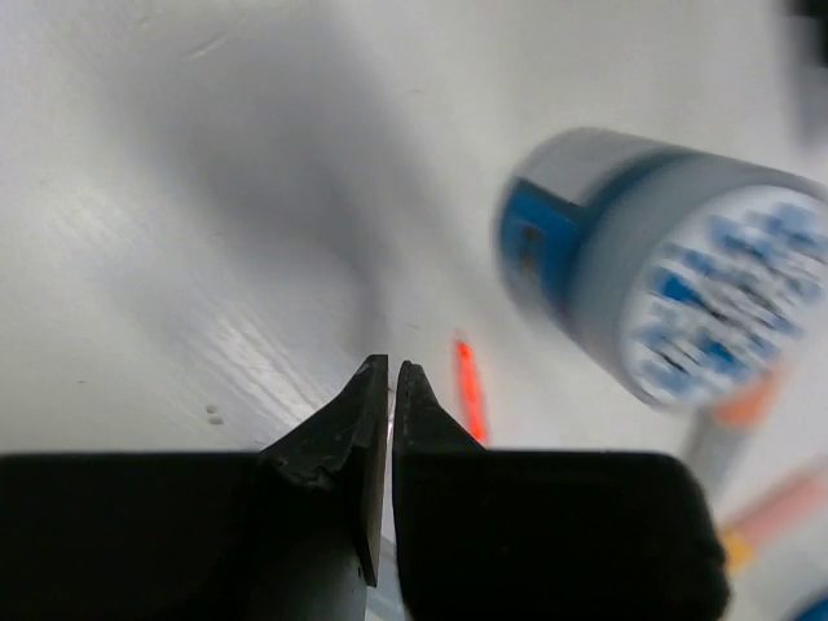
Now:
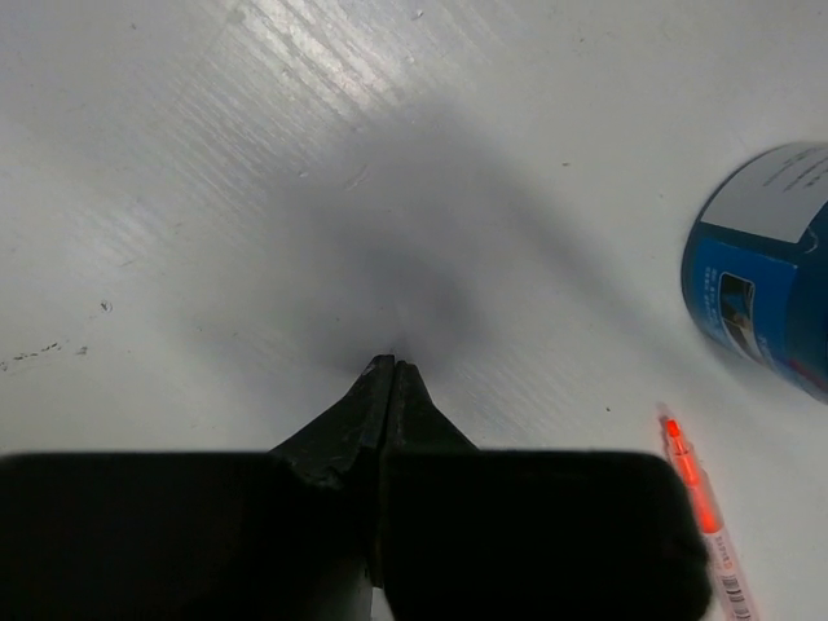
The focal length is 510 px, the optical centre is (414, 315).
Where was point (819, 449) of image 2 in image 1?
[571, 385]
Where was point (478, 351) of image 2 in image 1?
[307, 253]
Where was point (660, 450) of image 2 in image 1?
[453, 370]
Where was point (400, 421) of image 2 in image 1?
on the gripper
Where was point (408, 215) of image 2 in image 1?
[258, 101]
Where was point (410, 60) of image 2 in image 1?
out of view
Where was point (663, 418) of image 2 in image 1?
[458, 342]
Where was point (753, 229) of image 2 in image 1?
[555, 190]
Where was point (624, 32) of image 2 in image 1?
out of view
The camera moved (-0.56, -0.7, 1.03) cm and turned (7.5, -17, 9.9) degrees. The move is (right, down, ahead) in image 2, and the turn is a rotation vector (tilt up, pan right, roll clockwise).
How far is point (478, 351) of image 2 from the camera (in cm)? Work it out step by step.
In image 1: (307, 253)
Lens distortion: small
Corrected for the turn = (307, 253) rotated by (-7.5, 17, -9.9) degrees = (457, 327)
Parallax in y = 327 - 351 = -24 px
Pixels from centre = 327 - 315 = 12 px
Depth = (focal length * move down - pixels from centre * move ahead) / parallax = (510 * (-0.7) - 12 * 1.03) / (-24) = (-357 - 12.36) / (-24) = -369.36 / (-24) = 15.4 cm
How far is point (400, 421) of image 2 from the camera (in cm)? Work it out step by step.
In image 1: it moves with the camera, so can't triangulate
Depth: about 9.6 cm
